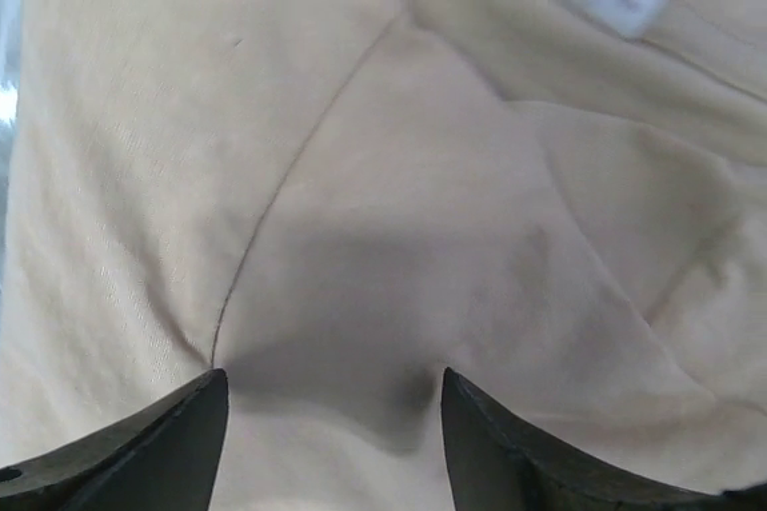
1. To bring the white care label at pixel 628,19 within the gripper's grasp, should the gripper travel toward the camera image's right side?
Yes
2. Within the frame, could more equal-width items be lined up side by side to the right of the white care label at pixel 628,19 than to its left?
No
